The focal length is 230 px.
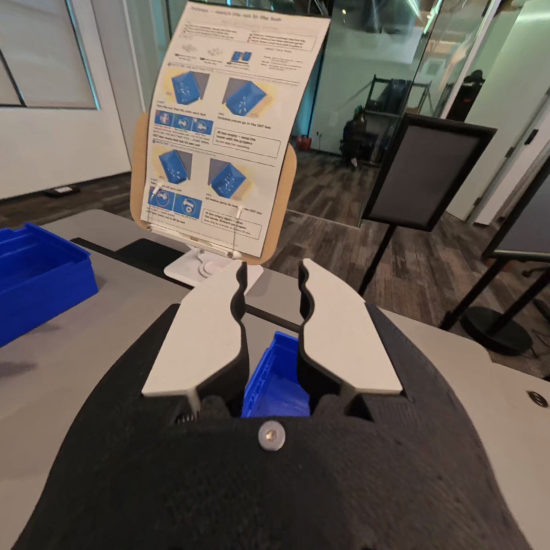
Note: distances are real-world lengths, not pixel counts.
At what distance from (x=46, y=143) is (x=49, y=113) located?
28.6 centimetres

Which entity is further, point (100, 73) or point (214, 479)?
point (100, 73)

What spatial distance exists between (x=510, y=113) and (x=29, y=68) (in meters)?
5.13

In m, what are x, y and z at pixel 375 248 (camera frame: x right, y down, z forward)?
(1.050, -0.279, 2.406)

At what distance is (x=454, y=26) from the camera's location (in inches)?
148.60

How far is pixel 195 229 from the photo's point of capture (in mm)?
471

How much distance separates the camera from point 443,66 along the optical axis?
4088 mm

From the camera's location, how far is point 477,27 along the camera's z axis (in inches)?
140.86

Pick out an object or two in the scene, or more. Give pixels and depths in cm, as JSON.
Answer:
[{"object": "wooden stand", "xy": [289, 178], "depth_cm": 40.6}, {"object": "sign stand", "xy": [428, 172], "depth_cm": 70.0}, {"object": "blue bin", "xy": [273, 381], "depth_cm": 40.1}]

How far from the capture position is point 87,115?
8.440 feet

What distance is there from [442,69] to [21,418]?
249.93 inches

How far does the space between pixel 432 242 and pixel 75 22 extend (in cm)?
434.0

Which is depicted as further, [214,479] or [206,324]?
[206,324]

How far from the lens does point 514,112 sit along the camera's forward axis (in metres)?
2.75

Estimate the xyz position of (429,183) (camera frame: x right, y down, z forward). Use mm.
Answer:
(481, -285, 716)

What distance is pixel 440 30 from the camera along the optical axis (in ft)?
12.85

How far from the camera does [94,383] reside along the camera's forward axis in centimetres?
36.4
